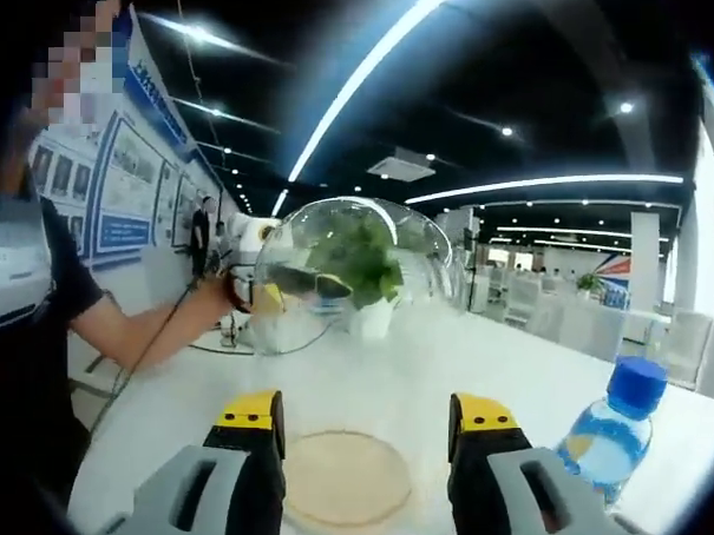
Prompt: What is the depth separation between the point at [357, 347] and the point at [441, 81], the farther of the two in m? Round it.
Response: 1.3 m

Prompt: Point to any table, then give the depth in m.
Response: [498, 362], 0.6 m

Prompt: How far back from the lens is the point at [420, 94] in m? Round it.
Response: 2.3 m

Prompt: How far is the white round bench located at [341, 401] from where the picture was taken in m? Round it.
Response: I don't see the white round bench anywhere in the frame.

